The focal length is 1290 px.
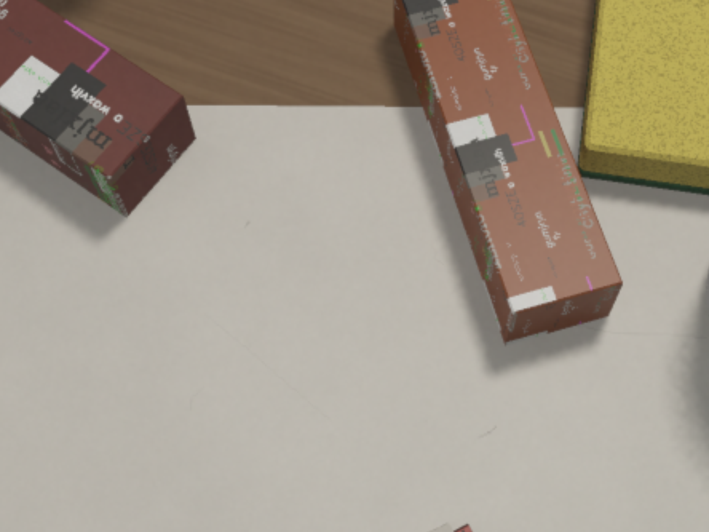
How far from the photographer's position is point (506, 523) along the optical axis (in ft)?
1.700

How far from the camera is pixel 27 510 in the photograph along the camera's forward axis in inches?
20.70

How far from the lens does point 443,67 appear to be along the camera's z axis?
55.2cm

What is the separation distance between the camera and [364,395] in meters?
0.540

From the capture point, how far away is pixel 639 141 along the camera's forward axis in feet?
1.796
